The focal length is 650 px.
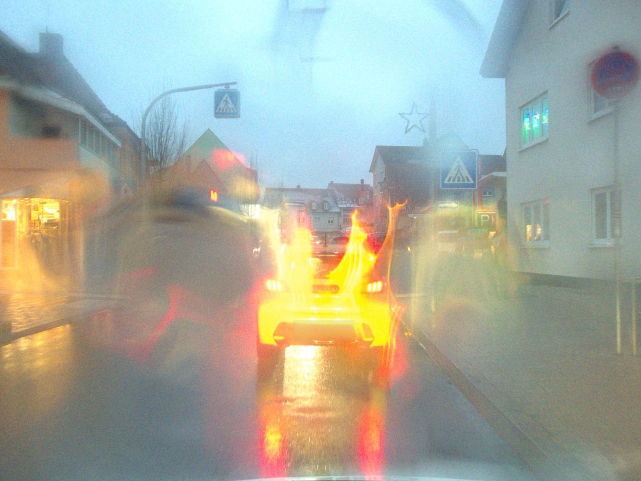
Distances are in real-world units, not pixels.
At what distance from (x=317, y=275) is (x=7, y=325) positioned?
6.33 meters

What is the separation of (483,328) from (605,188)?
5668mm

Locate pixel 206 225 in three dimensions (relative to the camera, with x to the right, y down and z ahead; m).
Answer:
(-7.84, -0.94, 44.56)

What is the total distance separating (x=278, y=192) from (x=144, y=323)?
44236 mm

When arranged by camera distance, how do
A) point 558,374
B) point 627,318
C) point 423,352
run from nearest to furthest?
point 558,374 → point 423,352 → point 627,318

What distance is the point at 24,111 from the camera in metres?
27.4

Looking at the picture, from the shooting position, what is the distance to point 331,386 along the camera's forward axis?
757 cm

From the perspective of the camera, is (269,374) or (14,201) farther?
(14,201)

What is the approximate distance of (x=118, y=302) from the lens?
1643 centimetres

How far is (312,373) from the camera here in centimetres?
750

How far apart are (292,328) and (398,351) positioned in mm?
1286

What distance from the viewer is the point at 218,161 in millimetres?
76482

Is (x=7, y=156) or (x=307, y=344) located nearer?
(x=307, y=344)

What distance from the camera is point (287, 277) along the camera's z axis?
303 inches

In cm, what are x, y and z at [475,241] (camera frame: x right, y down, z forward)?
(585, 3, 2428)

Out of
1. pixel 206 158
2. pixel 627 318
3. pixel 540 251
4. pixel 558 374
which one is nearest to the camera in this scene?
pixel 558 374

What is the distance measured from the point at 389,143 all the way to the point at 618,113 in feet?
16.2

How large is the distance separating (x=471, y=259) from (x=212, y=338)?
52.5 ft

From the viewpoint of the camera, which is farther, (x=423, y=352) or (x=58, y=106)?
(x=58, y=106)

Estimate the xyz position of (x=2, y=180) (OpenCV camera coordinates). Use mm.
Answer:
(-12316, -2206, 25282)

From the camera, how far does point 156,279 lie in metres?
23.2

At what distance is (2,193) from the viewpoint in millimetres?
25300

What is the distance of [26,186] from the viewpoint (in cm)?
2541
